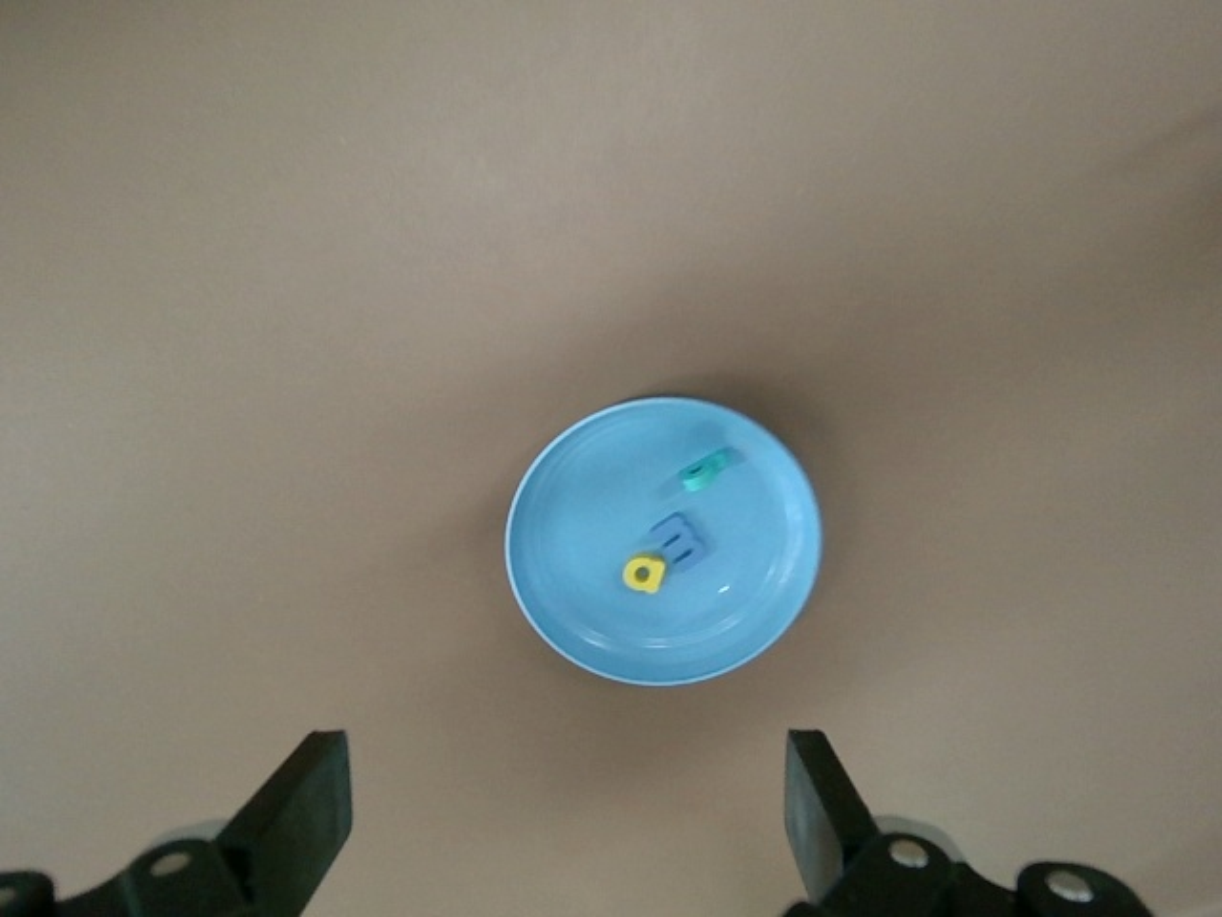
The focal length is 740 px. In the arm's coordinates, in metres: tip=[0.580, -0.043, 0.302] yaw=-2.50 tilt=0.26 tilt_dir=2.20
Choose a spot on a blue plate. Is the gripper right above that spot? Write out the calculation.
Blue plate: at (573, 553)
Where the gripper would land: (599, 407)
Offset right in the picture ≈ -0.020 m
Offset up in the picture ≈ -0.102 m
Picture right, in the arm's axes = (cos(yaw), sin(yaw)) = (cos(-2.50), sin(-2.50)) = (-0.801, -0.598)
Picture up, in the arm's axes = (-sin(yaw), cos(yaw)) = (0.598, -0.801)
Move = offset right * picture right + offset up * picture up = -0.020 * (-0.801, -0.598) + (-0.102) * (0.598, -0.801) = (-0.045, 0.094) m
New position = tip + move = (0.580, -0.043) + (-0.045, 0.094) = (0.535, 0.051) m
Distance to move = sqrt((-0.045)^2 + 0.094^2) = 0.104 m
Lined up (within 0.02 m)? 0.104 >= 0.02, so no
